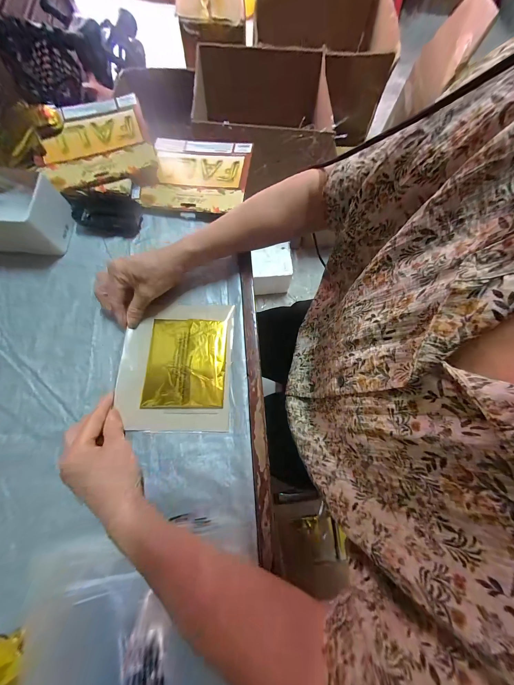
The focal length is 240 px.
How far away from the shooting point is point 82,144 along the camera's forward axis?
0.41 metres

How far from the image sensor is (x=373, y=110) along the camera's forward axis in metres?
1.07

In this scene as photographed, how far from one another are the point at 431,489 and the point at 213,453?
25.1cm

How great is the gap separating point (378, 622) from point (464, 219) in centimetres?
30.8

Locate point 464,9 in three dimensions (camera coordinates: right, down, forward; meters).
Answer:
(0.795, -1.277, 0.916)

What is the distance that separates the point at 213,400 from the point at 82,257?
1.086ft

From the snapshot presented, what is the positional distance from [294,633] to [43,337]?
18.65 inches

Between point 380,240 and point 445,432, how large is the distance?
22.1 centimetres

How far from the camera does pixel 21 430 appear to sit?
1.103 ft

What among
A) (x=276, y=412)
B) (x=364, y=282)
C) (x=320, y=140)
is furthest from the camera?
(x=320, y=140)

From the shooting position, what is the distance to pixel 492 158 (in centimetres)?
16.4

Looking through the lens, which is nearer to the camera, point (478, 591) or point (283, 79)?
point (478, 591)

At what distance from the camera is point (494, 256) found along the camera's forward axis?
14.9 centimetres

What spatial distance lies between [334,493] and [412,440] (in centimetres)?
11.5

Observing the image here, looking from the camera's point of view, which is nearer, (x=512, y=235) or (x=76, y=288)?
(x=512, y=235)

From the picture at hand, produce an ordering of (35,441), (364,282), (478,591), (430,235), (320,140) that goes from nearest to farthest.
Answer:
(478,591), (430,235), (364,282), (35,441), (320,140)

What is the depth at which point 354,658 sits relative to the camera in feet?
0.56

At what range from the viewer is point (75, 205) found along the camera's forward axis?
16.34 inches

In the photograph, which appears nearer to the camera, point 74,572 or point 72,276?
point 74,572

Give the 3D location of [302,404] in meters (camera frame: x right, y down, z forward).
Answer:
(0.071, 0.098, 0.378)

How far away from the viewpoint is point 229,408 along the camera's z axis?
1.139 feet

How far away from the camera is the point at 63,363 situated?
36.4 cm

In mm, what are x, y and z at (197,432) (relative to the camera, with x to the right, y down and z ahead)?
(-84, 129, 342)
